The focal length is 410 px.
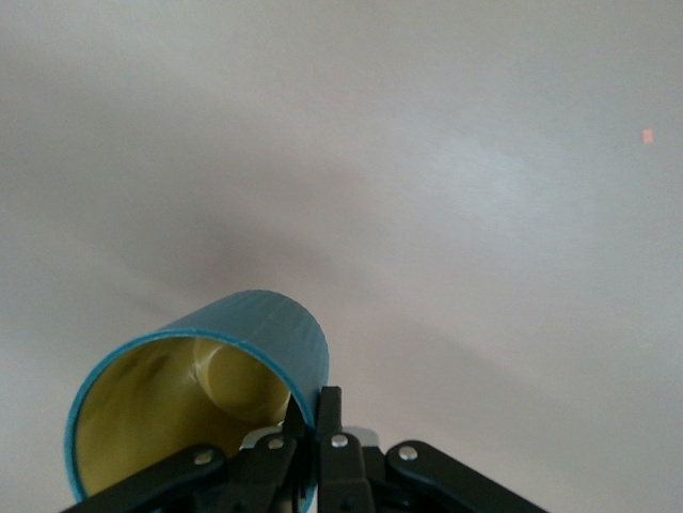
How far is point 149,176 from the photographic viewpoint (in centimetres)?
37.1

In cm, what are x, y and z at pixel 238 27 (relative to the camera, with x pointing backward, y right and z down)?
(-33.9, -8.7, -19.1)

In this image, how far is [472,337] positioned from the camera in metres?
0.389

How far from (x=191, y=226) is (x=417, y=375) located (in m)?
0.257

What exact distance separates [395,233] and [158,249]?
0.221 metres

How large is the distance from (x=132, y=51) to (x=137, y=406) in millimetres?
312

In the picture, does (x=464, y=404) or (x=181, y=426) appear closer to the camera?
(x=181, y=426)

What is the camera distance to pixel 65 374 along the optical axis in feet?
1.385

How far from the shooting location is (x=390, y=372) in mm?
402

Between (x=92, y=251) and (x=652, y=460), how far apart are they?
1.923 ft

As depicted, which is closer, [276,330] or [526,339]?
[276,330]

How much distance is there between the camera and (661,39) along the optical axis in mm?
324

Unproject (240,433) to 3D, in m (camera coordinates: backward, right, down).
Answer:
(-0.206, -0.052, 0.088)

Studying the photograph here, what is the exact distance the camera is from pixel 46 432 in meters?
0.440

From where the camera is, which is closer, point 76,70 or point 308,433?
point 308,433

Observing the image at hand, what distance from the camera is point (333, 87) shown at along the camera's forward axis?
0.345 m

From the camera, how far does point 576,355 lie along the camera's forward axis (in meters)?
0.388

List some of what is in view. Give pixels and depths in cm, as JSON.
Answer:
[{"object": "cup", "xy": [268, 343], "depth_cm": 14.0}]
